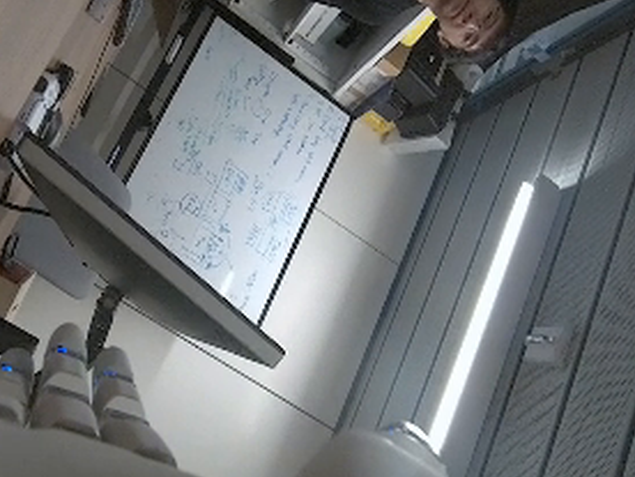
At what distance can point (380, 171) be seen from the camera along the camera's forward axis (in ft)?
8.591

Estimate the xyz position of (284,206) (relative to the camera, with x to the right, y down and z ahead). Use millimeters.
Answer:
(-153, -118, 2160)

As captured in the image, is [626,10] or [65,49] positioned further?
[626,10]

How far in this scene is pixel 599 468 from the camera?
1.482 metres

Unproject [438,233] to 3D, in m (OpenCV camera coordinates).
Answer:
(0.499, -0.004, 2.539)

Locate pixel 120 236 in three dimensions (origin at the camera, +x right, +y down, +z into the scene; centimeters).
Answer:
(-21.1, -0.4, 52.1)

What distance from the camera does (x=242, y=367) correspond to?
2.193 m

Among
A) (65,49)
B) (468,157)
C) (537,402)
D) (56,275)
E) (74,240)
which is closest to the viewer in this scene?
(74,240)

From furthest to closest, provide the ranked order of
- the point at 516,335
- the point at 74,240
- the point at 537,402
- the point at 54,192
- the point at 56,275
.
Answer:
1. the point at 516,335
2. the point at 537,402
3. the point at 56,275
4. the point at 74,240
5. the point at 54,192

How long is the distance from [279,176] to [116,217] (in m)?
1.653

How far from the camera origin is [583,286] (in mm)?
1824

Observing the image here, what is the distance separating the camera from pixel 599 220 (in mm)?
1926

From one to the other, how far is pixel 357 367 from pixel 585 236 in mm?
989

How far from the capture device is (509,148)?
2.474 m

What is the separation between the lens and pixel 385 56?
7.254ft

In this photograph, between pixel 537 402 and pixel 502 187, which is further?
pixel 502 187

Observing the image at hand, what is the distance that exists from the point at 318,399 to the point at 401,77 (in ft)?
4.251

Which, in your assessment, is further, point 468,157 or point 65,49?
point 468,157

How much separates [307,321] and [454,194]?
84.8 centimetres

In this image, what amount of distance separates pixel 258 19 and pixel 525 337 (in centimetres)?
145.9

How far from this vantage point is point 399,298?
2.502m

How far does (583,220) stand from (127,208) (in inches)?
58.50

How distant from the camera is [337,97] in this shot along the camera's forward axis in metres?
2.310
